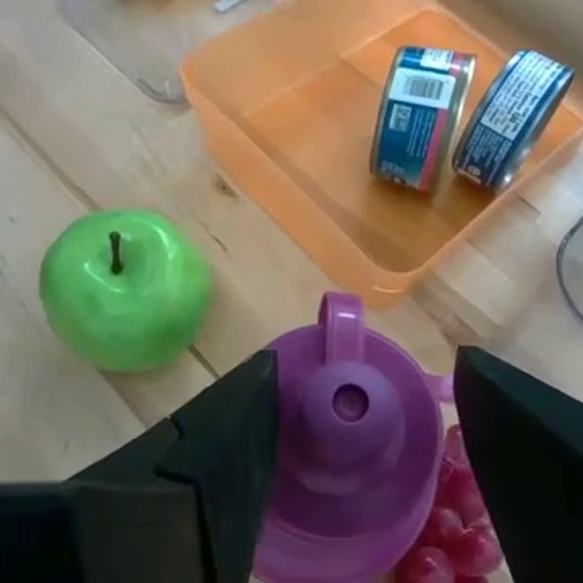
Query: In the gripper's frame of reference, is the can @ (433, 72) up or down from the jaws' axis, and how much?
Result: 65 millimeters up
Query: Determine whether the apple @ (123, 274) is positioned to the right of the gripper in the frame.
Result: no
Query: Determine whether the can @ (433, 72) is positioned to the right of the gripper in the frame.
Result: yes
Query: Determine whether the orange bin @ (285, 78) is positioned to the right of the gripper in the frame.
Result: no
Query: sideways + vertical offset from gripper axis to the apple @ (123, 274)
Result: 104 millimeters to the left, 24 millimeters down
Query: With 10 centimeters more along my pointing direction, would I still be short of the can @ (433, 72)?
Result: yes
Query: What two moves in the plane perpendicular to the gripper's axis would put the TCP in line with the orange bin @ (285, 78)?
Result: 41 millimeters to the left, 63 millimeters up
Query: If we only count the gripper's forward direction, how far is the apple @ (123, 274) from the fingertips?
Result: around 132 millimeters
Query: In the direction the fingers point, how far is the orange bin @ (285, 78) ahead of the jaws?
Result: around 304 millimeters
